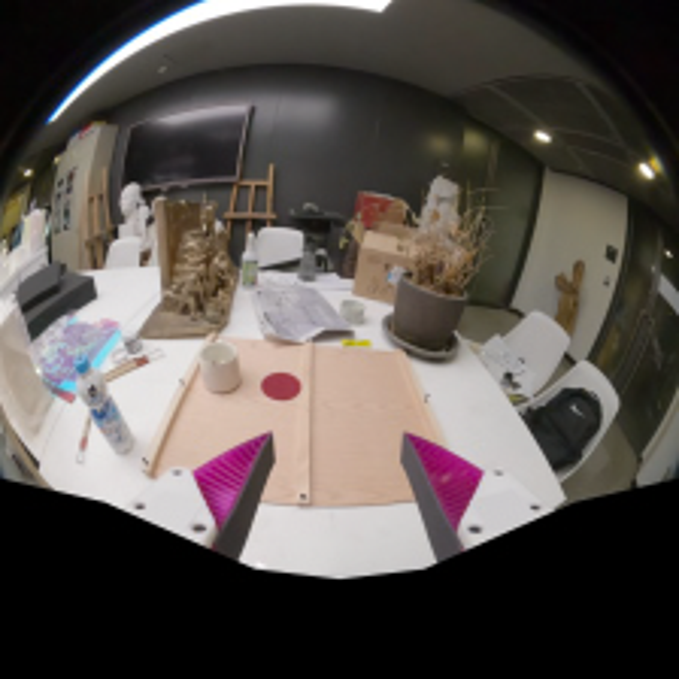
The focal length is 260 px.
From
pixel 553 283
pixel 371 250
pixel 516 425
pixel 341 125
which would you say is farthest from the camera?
pixel 553 283

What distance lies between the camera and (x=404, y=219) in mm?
2156

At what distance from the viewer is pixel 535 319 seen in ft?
4.297

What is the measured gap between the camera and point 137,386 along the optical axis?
18.96 inches

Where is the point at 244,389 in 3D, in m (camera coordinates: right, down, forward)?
(-0.217, 0.115, 0.558)

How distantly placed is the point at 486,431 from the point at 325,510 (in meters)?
0.425

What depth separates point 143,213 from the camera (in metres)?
1.849

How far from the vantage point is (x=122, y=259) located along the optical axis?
1.477 meters

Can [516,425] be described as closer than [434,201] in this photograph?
Yes

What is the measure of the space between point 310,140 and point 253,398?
8.326ft

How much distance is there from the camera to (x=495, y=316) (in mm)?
3409

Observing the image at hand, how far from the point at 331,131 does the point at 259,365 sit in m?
2.507

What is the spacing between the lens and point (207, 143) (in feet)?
5.841

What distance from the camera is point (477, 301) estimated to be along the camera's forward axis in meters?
3.542

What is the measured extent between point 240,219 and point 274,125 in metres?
1.053

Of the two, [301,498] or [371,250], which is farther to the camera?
[371,250]

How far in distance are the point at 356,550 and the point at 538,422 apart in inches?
42.68

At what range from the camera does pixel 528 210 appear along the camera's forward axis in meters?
2.833

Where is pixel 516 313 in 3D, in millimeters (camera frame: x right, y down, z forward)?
(2870, -397, 3623)

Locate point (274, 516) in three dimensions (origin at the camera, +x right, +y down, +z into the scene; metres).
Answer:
(-0.103, 0.277, 0.331)

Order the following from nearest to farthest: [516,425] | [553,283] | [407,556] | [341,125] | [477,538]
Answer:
[477,538] < [407,556] < [516,425] < [341,125] < [553,283]

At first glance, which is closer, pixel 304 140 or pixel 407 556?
pixel 407 556

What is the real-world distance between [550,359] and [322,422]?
1378 mm
